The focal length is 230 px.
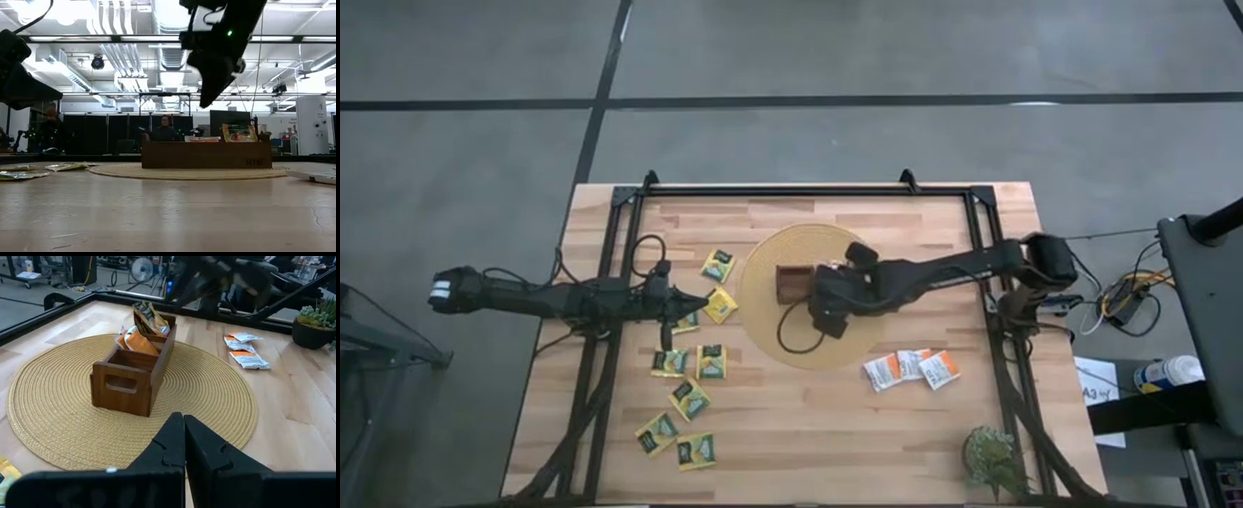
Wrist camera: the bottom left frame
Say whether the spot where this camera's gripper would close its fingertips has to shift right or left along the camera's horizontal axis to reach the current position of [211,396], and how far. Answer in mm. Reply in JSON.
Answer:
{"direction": "right", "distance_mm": 59}

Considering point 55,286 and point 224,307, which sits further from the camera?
point 55,286

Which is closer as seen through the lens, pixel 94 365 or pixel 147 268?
pixel 94 365

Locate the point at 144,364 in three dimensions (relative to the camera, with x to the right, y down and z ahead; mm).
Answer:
(-37, -26, 344)

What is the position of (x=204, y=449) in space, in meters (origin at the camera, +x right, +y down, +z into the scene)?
(0.011, 0.021, 0.071)

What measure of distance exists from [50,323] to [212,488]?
56.8 centimetres

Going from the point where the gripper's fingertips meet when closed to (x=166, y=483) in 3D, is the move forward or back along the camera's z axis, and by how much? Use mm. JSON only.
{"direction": "back", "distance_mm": 74}

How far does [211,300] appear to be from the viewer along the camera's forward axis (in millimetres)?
685

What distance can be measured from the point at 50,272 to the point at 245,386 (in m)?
3.742

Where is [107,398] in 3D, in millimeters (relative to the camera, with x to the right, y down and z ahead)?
(-77, 20, 289)

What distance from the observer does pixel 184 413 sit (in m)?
0.309

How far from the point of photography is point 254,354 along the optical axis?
50.2cm

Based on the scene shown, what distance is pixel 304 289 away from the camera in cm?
65.9

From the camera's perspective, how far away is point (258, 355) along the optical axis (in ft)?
1.630

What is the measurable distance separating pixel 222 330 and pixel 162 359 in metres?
0.348

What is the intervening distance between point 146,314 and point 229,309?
1.394 feet

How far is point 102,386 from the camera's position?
0.282 m

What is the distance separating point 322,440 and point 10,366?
47.0 cm

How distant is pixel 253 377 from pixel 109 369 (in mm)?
272

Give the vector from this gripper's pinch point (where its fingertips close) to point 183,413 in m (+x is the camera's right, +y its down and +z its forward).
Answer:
(0.013, 0.023, 0.201)

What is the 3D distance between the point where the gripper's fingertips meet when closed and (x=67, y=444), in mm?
185

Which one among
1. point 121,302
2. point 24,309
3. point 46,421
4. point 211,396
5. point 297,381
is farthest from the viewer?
point 24,309

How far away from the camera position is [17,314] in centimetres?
232.0

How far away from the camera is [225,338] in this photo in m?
0.553

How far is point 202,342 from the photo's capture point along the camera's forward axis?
1.743ft

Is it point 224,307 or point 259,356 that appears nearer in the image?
point 259,356

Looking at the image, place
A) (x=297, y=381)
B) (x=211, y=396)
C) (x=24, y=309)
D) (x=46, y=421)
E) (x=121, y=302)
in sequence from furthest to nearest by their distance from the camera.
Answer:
(x=24, y=309)
(x=121, y=302)
(x=297, y=381)
(x=211, y=396)
(x=46, y=421)
